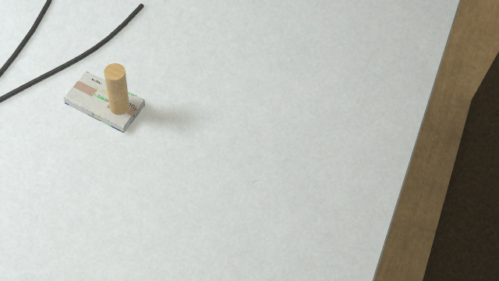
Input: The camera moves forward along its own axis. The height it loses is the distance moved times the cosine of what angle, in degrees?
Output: 32 deg
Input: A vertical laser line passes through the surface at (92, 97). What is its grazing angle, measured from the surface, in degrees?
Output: 90 deg
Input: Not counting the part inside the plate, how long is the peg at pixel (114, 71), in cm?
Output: 6.4 centimeters
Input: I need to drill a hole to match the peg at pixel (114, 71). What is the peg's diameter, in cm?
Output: 2.2 centimeters
